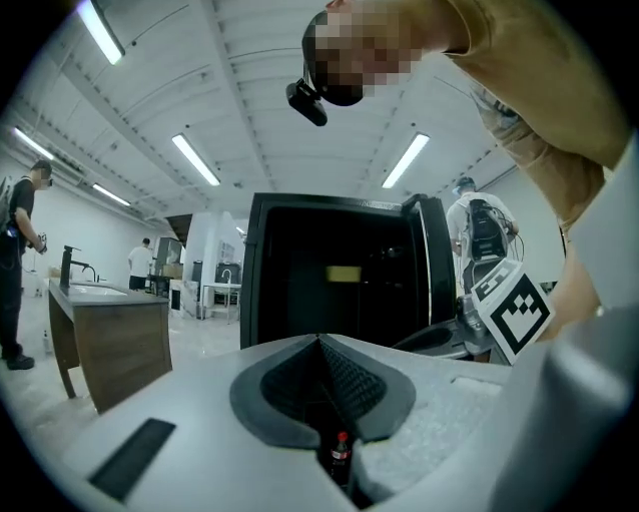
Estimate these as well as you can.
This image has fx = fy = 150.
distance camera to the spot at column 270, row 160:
2.3 m
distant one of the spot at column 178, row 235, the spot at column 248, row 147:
the spot at column 178, row 235
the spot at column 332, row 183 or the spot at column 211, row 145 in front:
the spot at column 211, row 145
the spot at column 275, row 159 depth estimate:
2.3 m
